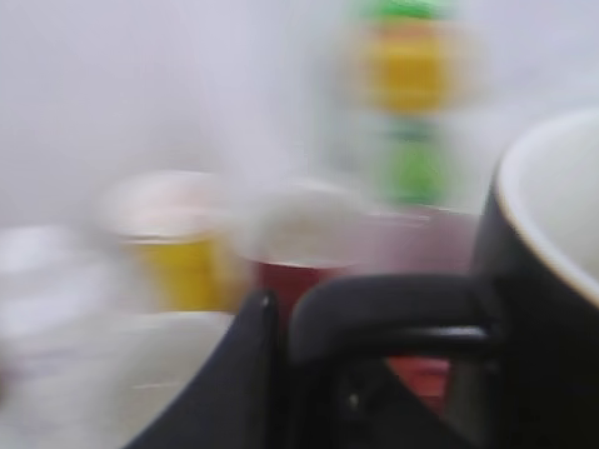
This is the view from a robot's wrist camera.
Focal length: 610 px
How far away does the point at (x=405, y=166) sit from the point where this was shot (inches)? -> Its depth is about 19.3 inches.
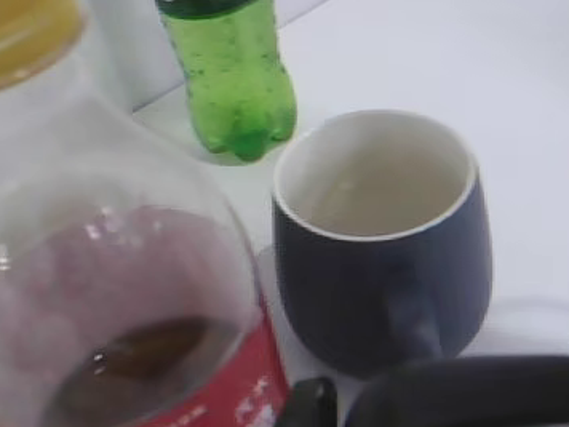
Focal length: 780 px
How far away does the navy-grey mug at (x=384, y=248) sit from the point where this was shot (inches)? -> Its depth is about 10.5 inches.
